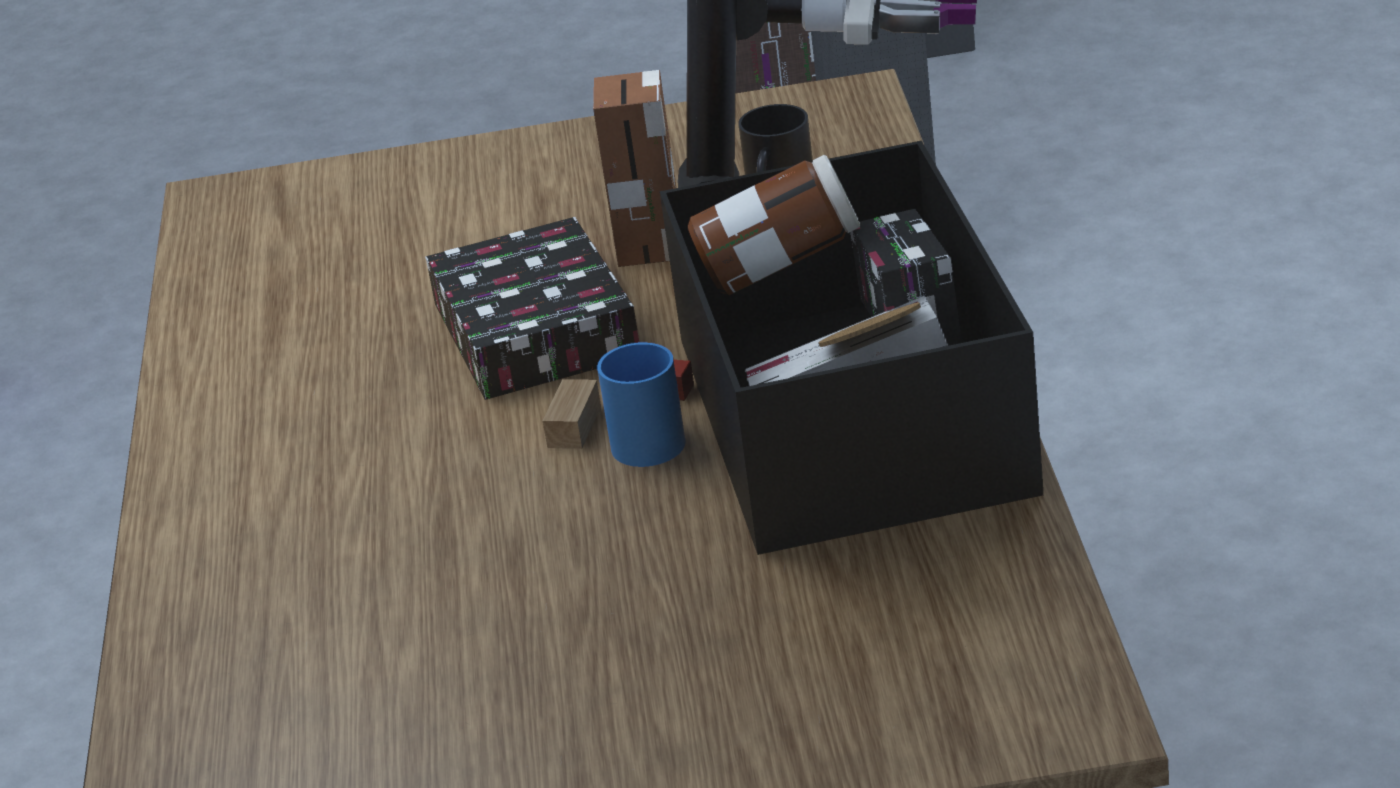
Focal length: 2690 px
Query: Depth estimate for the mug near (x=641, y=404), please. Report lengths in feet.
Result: Its depth is about 8.1 feet.
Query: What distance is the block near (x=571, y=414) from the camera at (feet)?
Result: Approximately 8.3 feet.
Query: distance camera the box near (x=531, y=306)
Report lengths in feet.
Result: It's about 8.7 feet away.
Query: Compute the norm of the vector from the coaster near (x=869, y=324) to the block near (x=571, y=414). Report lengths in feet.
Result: 1.1 feet
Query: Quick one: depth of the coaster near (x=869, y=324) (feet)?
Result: Estimated at 7.7 feet.
